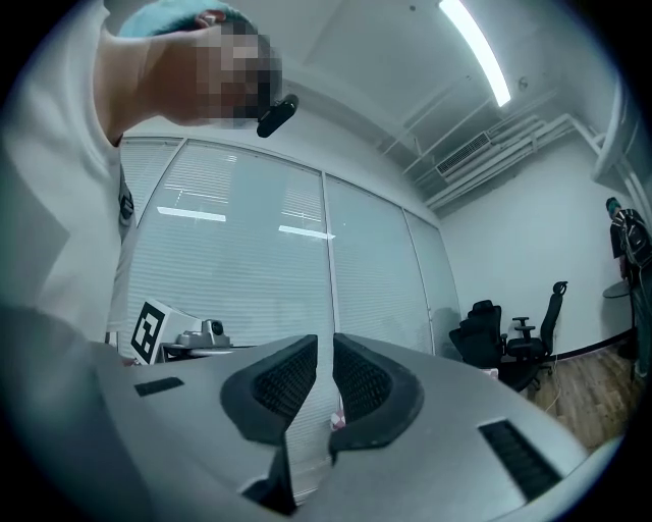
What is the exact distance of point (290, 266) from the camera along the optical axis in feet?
2.743

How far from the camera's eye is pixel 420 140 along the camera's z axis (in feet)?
5.959

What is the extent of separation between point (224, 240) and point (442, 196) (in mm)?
2863

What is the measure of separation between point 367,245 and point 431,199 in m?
1.936

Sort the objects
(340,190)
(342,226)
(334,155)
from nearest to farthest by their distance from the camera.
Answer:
(342,226)
(340,190)
(334,155)

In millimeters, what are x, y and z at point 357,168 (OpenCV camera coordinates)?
(333, -959, 1550)

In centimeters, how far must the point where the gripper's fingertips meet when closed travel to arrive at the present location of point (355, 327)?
88.7

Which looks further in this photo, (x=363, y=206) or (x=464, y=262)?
(x=464, y=262)

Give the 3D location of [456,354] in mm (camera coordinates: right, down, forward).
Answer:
(1707, 1290, 1459)

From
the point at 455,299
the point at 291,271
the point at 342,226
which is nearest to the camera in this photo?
the point at 291,271

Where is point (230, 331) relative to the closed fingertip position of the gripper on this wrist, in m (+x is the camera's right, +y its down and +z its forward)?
(-0.422, 0.286, 0.479)

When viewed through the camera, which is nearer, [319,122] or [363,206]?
[363,206]

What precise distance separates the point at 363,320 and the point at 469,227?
254.5 cm

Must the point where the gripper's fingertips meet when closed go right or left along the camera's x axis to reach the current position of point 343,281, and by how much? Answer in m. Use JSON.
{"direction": "right", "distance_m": 0.115}

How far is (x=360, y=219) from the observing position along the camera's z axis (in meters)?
1.262

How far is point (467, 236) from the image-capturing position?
202.2cm

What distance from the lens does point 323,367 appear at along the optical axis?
0.717 meters

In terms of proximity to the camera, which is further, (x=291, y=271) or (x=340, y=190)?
(x=340, y=190)

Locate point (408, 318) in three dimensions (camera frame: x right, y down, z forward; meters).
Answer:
(0.681, 0.525, 1.156)

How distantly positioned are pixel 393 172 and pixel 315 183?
159.2cm

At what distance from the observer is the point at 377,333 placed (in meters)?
0.949

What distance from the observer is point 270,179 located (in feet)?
3.160

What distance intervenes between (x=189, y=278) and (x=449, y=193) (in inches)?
124.20

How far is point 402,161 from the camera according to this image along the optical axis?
228.5 centimetres

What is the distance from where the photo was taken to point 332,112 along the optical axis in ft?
5.287

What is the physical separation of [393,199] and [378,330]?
1.483 metres

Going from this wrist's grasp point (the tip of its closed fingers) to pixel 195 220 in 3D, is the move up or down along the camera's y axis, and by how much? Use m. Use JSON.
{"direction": "up", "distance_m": 0.237}
